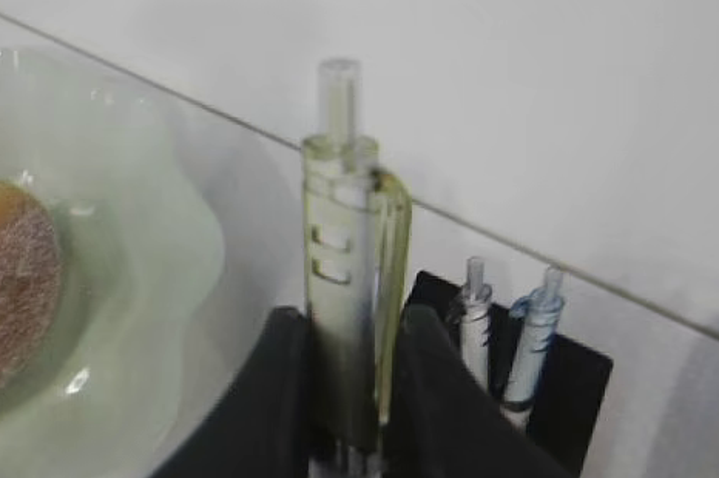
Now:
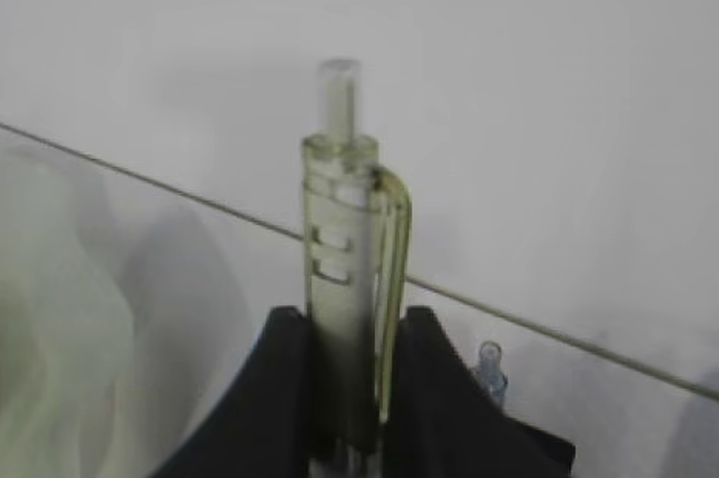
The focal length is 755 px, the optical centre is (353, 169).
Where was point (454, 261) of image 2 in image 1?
[495, 207]
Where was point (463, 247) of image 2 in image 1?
[504, 195]
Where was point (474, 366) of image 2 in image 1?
[510, 300]
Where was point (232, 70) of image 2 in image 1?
[296, 19]
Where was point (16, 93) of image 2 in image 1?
[98, 29]
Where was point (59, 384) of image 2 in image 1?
[148, 294]
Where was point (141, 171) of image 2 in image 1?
[214, 110]
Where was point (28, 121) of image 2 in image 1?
[110, 56]
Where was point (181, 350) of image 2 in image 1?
[252, 271]
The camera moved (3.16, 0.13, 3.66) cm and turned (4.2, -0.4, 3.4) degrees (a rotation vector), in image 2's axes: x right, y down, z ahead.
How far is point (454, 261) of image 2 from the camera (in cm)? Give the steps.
In image 1: (495, 207)
Lens distortion: small
Corrected for the turn = (495, 207) rotated by (-4.2, 0.4, -3.4) degrees = (505, 254)
Disparity in x = 505 - 454 = 51 px
Pixels from centre = 505 - 353 = 152 px
Depth = (focal length * move right - pixels from centre * move ahead) / disparity = (755 * 3.16 - 152 * 3.66) / 51 = (2385.8 - 556.32) / 51 = 1829.48 / 51 = 35.9 cm
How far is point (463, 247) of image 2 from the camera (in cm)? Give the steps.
In image 1: (504, 195)
Lens distortion: small
Corrected for the turn = (504, 195) rotated by (-4.2, 0.4, -3.4) degrees = (513, 241)
Disparity in x = 513 - 463 = 50 px
Pixels from centre = 513 - 353 = 160 px
Depth = (focal length * move right - pixels from centre * move ahead) / disparity = (755 * 3.16 - 160 * 3.66) / 50 = (2385.8 - 585.6) / 50 = 1800.2 / 50 = 36.0 cm
